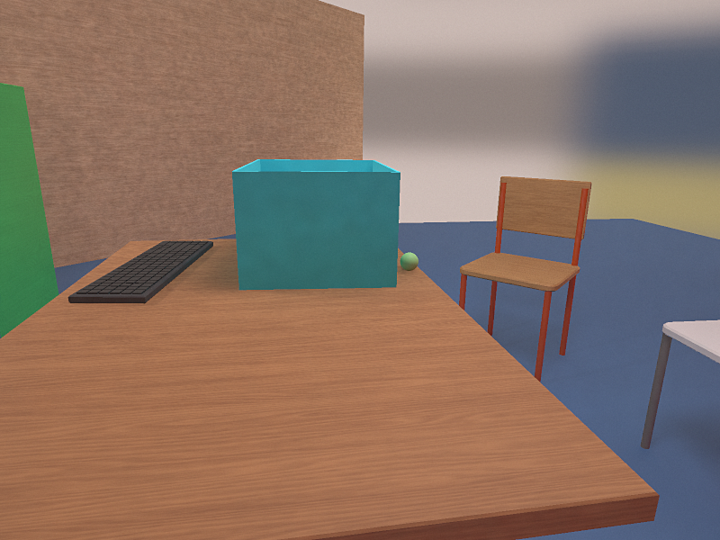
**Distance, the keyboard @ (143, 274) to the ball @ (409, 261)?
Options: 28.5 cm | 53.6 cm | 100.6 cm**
53.6 cm

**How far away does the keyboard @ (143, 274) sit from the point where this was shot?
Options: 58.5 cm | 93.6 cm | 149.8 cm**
93.6 cm

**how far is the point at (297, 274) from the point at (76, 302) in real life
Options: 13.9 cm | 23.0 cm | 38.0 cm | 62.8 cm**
38.0 cm

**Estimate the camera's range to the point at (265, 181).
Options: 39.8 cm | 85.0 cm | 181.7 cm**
85.0 cm

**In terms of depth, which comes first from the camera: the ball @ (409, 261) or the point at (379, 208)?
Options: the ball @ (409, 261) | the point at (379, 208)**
the point at (379, 208)

